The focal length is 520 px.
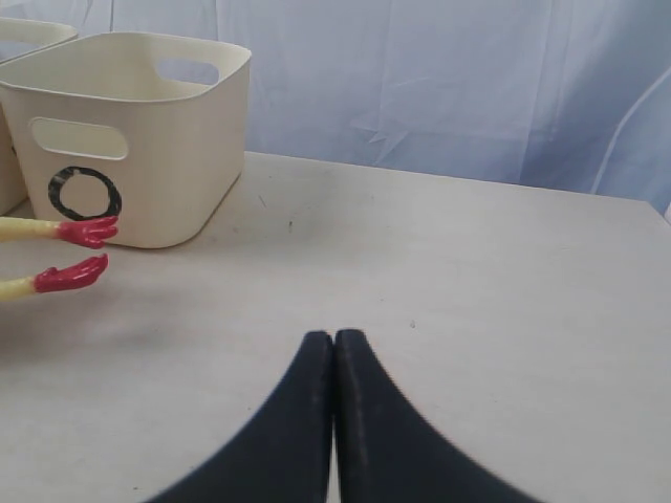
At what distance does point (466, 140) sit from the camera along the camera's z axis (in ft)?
2.522

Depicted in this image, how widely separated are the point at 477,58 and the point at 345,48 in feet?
0.601

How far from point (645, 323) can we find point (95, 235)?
18.00 inches

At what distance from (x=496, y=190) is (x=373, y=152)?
0.215 m

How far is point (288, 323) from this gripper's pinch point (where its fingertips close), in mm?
296

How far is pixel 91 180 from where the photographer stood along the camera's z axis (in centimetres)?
43.5

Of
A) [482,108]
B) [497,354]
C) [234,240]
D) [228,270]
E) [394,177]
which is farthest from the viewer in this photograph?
[482,108]

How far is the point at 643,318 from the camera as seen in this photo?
46.1cm

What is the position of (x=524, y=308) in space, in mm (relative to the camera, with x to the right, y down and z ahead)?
(168, 70, 456)

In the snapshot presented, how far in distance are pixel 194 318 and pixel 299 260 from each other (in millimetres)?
119

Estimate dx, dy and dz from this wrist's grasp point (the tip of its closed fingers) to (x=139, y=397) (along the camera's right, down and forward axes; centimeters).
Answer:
(-12.5, 7.7, 21.8)

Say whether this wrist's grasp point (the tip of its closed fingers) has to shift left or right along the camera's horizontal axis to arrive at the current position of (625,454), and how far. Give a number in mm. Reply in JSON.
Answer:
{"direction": "right", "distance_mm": 188}

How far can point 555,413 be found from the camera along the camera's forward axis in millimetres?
358

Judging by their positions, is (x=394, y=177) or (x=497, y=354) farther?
(x=394, y=177)

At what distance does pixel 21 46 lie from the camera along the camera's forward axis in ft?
2.129

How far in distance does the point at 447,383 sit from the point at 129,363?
0.737ft

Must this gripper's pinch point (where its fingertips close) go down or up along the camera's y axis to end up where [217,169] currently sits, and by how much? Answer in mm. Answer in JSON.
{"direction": "up", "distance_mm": 93}

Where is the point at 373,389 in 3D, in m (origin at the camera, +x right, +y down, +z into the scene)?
(0.007, 0.027, 0.088)

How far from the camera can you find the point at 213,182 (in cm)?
52.1

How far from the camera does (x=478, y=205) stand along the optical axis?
622 millimetres

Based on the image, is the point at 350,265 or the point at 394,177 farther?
the point at 394,177

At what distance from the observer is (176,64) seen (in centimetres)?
79.1

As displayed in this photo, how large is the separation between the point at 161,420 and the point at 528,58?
0.632m

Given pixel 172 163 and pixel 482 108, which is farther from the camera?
pixel 482 108

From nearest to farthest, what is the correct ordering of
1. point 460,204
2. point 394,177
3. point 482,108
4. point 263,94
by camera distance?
point 460,204 → point 394,177 → point 482,108 → point 263,94

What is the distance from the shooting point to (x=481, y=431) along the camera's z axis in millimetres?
340

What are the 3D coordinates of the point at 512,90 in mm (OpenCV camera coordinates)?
(248, -193, 722)
